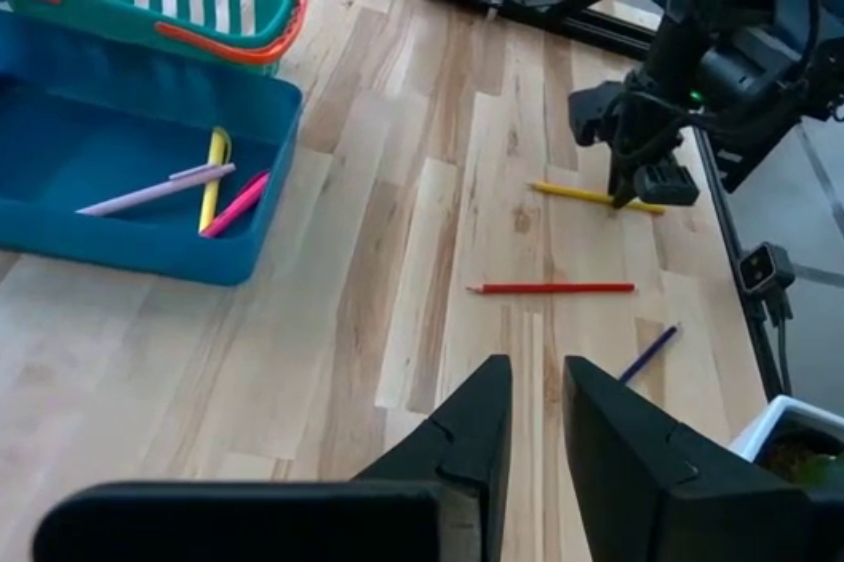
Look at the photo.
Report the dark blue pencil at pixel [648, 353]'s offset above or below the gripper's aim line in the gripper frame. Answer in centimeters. down by 16.4 cm
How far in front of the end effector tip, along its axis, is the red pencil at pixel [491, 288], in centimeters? 34.9 cm
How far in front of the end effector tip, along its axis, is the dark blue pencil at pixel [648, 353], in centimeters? 33.9 cm
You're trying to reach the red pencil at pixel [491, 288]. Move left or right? left
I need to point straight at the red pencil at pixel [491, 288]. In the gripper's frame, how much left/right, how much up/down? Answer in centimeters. left by 1.7 cm, then down by 10.3 cm
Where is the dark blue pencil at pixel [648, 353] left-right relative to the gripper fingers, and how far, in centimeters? right by 12.9 cm
